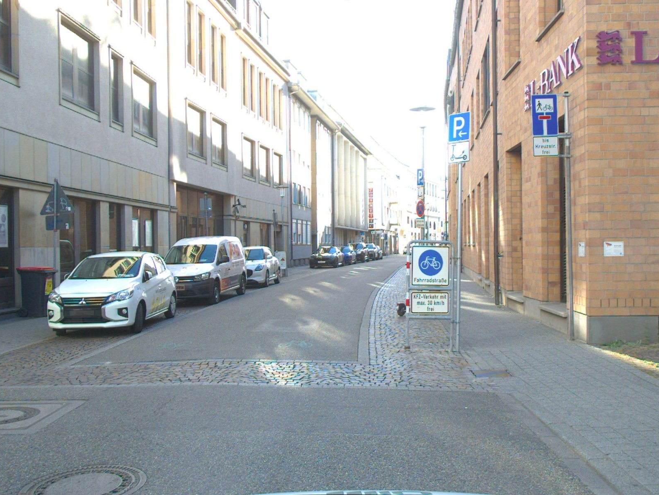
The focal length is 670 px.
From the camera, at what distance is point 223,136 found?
32.3 metres

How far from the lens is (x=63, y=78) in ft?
55.3

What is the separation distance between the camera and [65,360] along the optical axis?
9.94 m

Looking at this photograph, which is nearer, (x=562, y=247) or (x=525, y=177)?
(x=562, y=247)

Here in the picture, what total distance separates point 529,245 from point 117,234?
504 inches

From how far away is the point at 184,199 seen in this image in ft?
91.5

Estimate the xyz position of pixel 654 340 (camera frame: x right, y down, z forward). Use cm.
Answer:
(491, 135, 996)

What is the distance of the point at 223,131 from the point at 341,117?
3691cm

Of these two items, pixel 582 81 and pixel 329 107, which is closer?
pixel 582 81

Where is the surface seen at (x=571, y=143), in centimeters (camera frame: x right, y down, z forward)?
(387, -159, 1055)

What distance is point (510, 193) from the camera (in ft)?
51.4

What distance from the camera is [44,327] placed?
1359 cm

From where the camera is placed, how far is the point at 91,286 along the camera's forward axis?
40.7 ft

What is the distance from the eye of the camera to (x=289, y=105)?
45.0m

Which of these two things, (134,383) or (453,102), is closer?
(134,383)

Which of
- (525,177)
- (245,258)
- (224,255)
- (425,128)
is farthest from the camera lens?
(245,258)

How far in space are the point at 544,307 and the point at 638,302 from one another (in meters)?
2.50

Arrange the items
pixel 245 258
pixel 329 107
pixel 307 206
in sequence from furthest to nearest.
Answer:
pixel 329 107, pixel 307 206, pixel 245 258

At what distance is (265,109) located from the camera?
39180 mm

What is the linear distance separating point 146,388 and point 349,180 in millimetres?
62085

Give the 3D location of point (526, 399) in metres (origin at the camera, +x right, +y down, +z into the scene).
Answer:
(2.09, 1.53, 7.03)

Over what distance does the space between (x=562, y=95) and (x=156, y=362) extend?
23.9 feet

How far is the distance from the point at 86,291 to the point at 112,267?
7.26 ft
